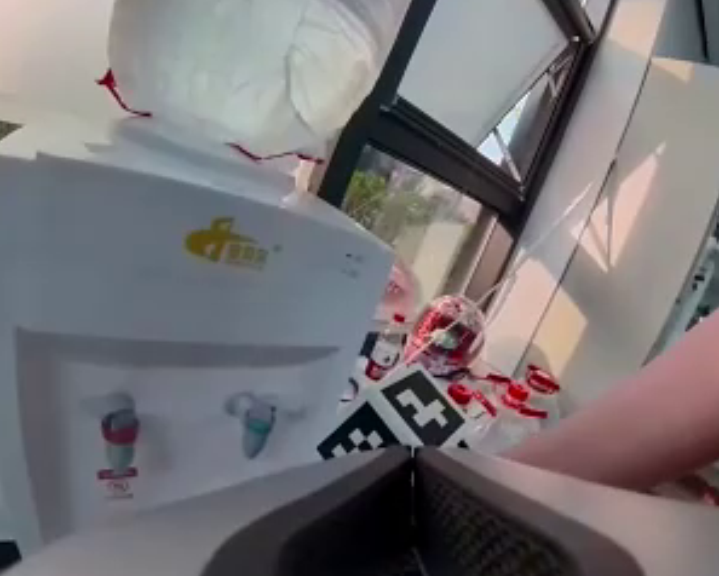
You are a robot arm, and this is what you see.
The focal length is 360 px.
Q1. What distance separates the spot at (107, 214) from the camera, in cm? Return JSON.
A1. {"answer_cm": 18.1}

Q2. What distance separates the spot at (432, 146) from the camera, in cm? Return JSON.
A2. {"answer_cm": 98.9}

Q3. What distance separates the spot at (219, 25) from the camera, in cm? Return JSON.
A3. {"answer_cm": 20.0}

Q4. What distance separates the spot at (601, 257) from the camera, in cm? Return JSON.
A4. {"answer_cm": 116.5}

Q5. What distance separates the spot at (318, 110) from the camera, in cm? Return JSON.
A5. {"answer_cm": 27.4}

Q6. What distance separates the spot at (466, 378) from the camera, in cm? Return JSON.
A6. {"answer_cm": 125.1}

